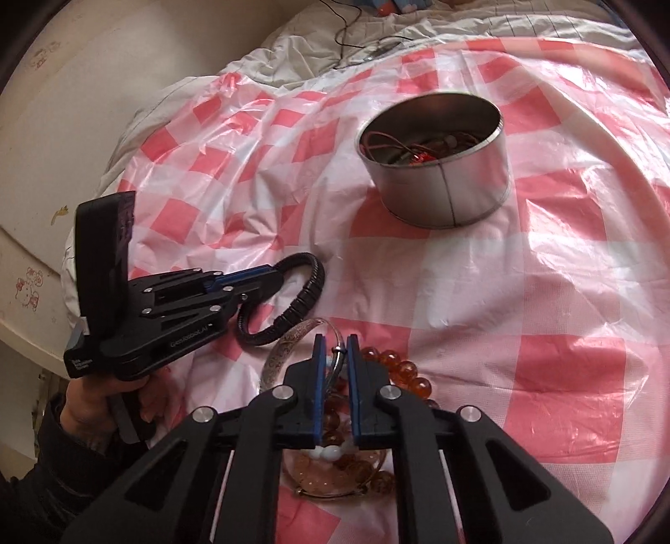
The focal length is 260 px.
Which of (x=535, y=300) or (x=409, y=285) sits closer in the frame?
(x=535, y=300)

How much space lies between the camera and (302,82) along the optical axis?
1.751 feet

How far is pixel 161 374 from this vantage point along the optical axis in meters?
0.164

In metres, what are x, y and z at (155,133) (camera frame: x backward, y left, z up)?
(-0.303, 0.309, 0.252)

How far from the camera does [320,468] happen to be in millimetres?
102

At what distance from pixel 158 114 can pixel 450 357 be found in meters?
0.562

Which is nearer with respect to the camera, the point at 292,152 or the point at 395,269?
the point at 395,269

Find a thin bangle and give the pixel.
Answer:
[335, 331]

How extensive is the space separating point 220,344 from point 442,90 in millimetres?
341

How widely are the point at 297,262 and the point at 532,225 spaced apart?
0.535 feet

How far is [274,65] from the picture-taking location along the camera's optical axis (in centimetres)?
48.0

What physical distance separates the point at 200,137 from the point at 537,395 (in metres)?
0.498

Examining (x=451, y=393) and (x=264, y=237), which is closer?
(x=451, y=393)

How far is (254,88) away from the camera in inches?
15.93

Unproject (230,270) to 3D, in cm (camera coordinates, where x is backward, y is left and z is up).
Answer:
(-22.9, 9.9, 1.0)

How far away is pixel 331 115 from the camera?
268 millimetres

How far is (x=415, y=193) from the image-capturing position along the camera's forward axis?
0.132 metres

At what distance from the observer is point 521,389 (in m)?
0.080
